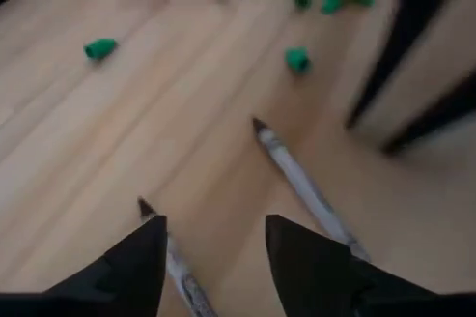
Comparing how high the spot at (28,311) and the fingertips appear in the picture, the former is lower.
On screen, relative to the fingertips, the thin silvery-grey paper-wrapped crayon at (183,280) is lower.
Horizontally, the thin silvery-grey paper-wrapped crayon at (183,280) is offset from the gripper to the left.
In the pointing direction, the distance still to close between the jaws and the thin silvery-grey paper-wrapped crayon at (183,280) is 2 centimeters.
